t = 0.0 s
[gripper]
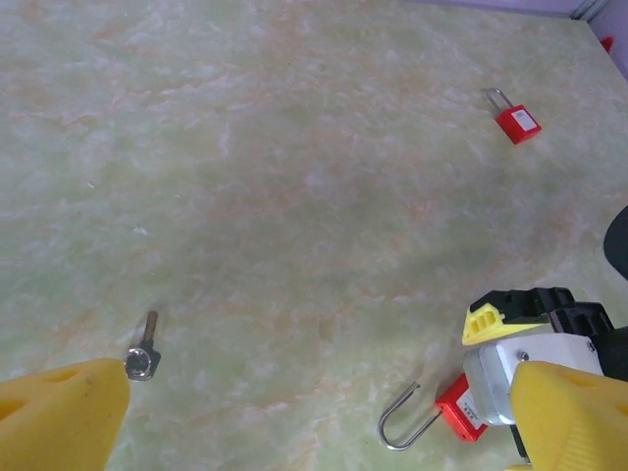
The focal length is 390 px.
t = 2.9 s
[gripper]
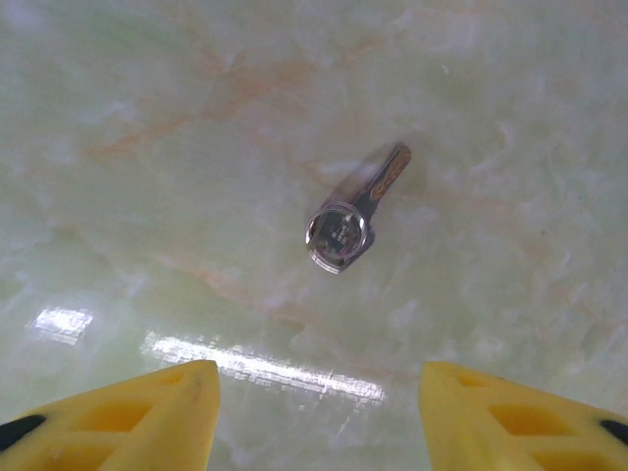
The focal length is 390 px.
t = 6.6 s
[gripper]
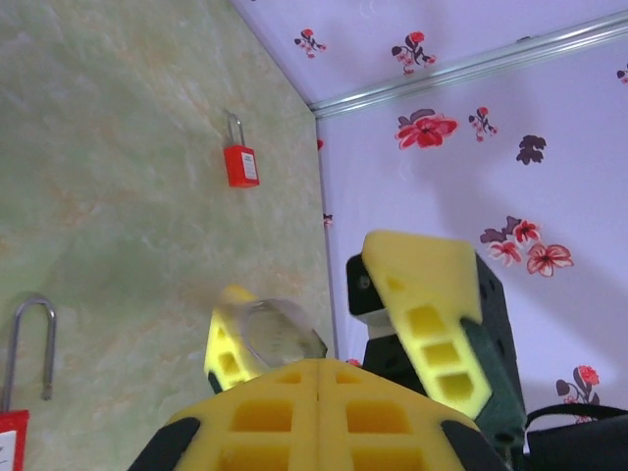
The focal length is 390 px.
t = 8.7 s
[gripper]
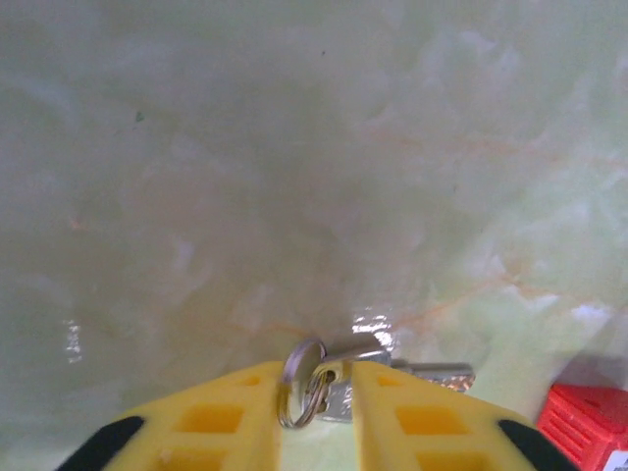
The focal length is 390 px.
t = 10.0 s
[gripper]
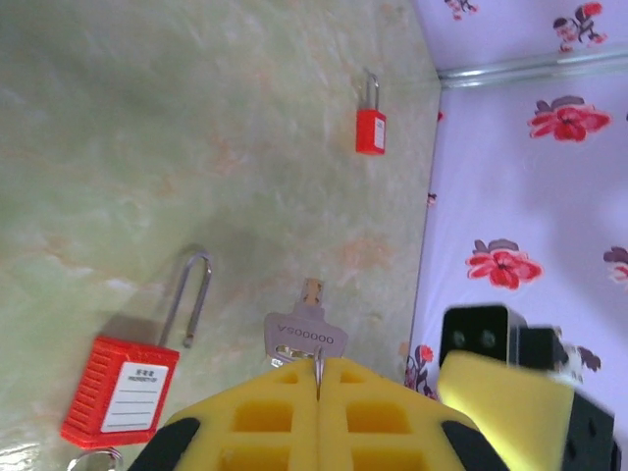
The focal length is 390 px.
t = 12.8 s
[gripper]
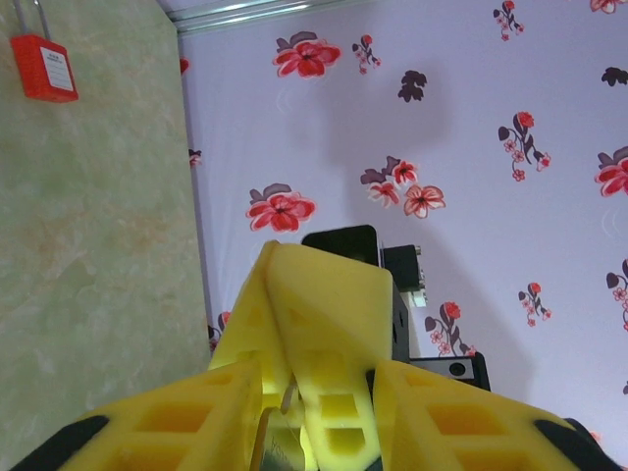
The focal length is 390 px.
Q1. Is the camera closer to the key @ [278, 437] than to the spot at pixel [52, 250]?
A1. yes

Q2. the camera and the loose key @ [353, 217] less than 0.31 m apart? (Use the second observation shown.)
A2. yes

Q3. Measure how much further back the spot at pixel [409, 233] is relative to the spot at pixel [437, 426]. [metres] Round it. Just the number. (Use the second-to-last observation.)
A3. 0.57

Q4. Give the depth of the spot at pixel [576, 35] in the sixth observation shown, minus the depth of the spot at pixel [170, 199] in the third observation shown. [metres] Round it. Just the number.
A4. 0.29

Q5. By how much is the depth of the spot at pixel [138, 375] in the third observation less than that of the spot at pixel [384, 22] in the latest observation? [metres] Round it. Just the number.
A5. 0.39

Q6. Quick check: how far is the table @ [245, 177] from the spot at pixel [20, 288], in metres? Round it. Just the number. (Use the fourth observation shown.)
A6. 0.05

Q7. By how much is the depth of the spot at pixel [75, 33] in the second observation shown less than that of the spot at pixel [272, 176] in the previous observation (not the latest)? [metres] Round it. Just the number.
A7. 0.19

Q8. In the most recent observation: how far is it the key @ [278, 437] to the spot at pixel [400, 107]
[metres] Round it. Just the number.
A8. 0.65

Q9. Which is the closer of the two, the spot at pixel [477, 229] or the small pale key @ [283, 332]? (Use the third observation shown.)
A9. small pale key @ [283, 332]

